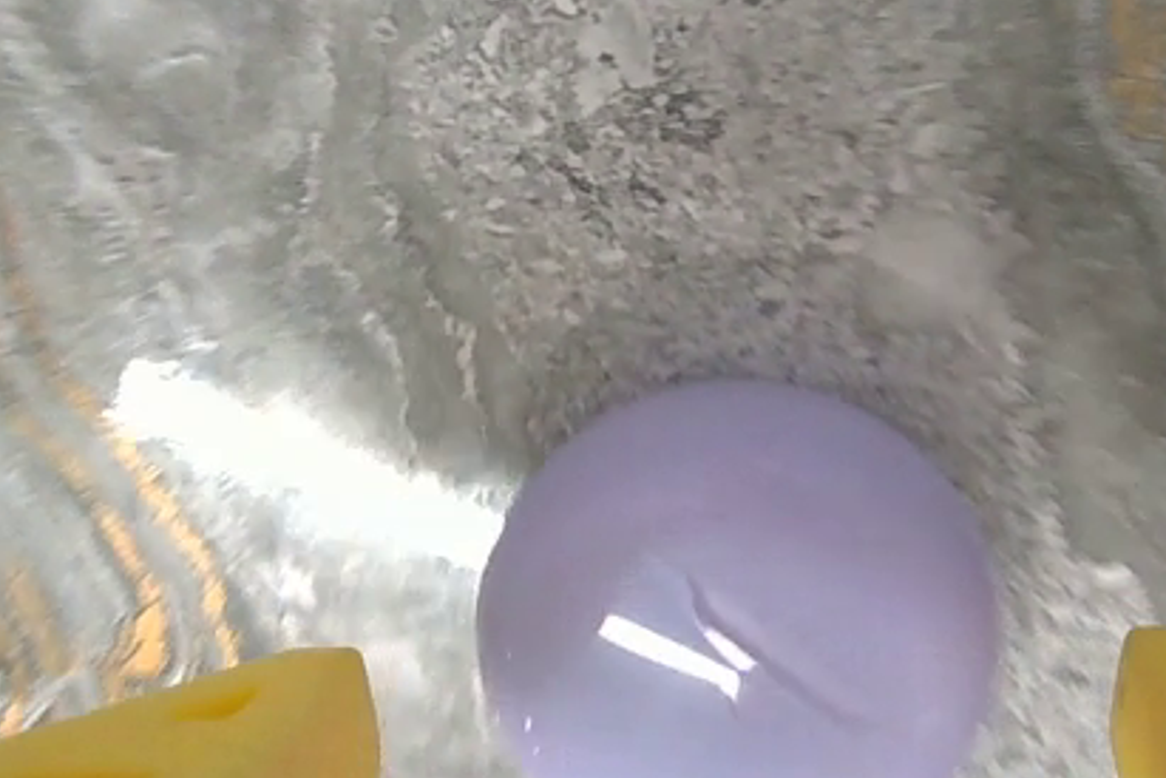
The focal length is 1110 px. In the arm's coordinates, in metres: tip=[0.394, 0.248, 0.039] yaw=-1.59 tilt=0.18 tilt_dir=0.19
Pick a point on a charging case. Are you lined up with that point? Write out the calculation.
Charging case: at (733, 623)
Where the gripper would land: (743, 670)
Error right in the image: about -0.001 m
Error up in the image: about 0.004 m
Image right, in the arm's axes = (cos(yaw), sin(yaw)) = (cos(-1.59), sin(-1.59)) = (-0.019, -1.000)
Image up, in the arm's axes = (-sin(yaw), cos(yaw)) = (1.000, -0.019)
Move = error right * image right + error up * image up = -0.001 * (-0.019, -1.000) + 0.004 * (1.000, -0.019) = (0.004, 0.001) m
Target = tip + move = (0.394, 0.248) + (0.004, 0.001) = (0.398, 0.249) m
Length of the move = sqrt(0.004^2 + 0.001^2) = 0.004 m
Lined up (within 0.02 m)? 0.004 < 0.02, so yes
